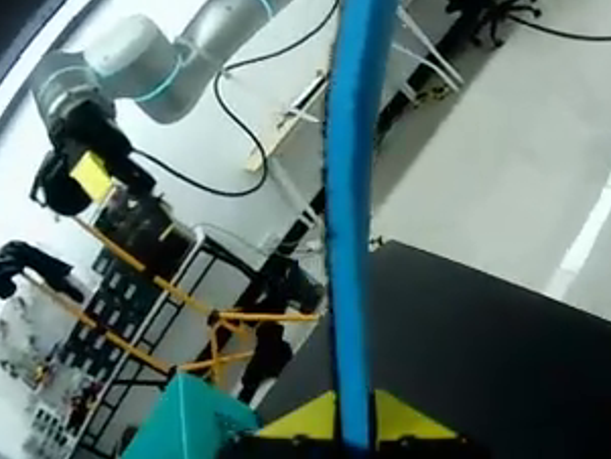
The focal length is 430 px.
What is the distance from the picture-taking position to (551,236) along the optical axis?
137.8 centimetres

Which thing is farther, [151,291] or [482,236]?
[151,291]

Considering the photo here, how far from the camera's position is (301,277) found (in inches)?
103.47

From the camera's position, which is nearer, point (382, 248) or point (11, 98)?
point (382, 248)

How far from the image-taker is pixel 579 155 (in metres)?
1.472

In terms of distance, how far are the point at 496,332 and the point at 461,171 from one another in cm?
188.6

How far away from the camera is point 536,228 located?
57.80 inches

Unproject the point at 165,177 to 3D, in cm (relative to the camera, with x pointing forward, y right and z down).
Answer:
(305.4, -104.5, -38.6)

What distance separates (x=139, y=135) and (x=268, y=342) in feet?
5.778

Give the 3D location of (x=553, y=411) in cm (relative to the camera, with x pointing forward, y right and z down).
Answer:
(30.7, 21.6, 16.1)

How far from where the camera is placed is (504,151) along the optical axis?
1.935 meters

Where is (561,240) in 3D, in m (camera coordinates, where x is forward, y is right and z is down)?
(1.327, 0.904, 0.035)

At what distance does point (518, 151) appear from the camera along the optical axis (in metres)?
1.844

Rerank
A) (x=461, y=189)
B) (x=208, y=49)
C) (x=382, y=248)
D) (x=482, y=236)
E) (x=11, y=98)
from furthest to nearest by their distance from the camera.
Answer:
(x=11, y=98) > (x=461, y=189) > (x=482, y=236) > (x=382, y=248) > (x=208, y=49)

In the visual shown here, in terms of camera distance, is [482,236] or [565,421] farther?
[482,236]

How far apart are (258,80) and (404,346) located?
2.914 metres

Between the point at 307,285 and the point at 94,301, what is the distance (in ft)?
4.693

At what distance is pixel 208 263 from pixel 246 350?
2.487ft

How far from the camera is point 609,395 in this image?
10.63 inches

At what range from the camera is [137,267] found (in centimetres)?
241.0

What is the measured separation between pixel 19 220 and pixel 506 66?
3655mm

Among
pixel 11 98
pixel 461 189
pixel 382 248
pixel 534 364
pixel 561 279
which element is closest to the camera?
pixel 534 364

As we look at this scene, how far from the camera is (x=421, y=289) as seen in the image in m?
0.581
